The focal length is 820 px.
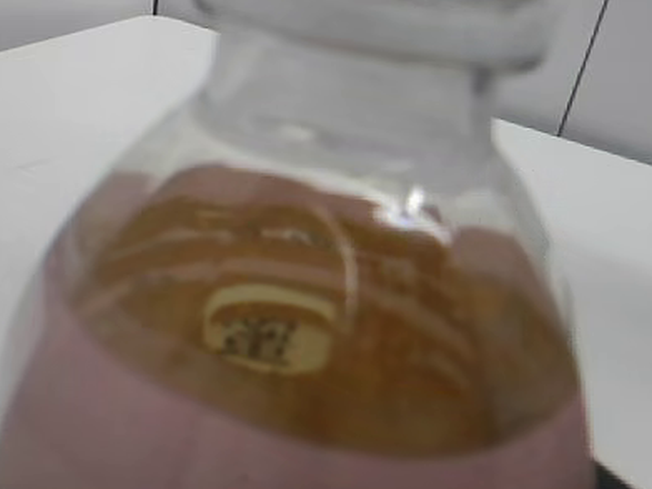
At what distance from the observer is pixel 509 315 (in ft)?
1.362

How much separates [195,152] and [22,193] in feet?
0.387

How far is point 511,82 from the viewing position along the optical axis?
66.6 cm

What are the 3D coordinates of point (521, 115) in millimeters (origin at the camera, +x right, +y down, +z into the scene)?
(156, -104, 676)

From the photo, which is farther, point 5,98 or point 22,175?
point 5,98

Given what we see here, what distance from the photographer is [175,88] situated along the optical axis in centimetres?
60.7

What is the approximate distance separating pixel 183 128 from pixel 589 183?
282mm

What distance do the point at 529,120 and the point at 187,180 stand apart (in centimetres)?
32.4

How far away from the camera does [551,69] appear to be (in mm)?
652

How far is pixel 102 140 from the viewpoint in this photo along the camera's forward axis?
50.1cm

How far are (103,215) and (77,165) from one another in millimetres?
63

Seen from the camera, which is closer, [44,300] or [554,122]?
[44,300]

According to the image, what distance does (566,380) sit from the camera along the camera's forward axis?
38.1 cm

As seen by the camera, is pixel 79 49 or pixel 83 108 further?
pixel 79 49

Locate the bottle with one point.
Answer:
[290,481]

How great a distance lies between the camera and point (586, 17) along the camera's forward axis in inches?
24.71

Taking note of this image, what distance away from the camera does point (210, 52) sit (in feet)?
2.287

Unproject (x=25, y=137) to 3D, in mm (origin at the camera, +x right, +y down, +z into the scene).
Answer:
(-183, -66, 485)
